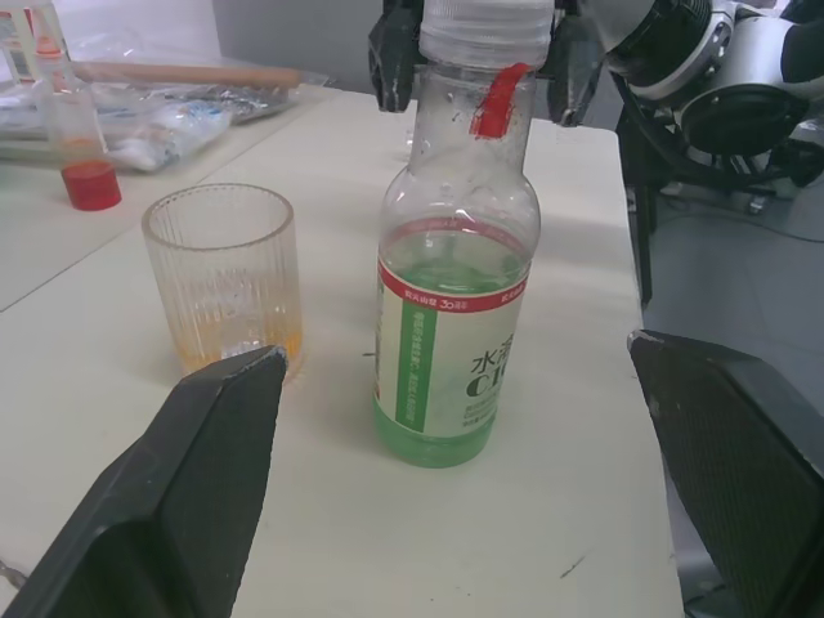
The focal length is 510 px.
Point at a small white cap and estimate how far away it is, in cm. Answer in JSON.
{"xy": [468, 32], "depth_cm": 14.6}
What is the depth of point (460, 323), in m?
0.194
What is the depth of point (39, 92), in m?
0.368
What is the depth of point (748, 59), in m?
0.291
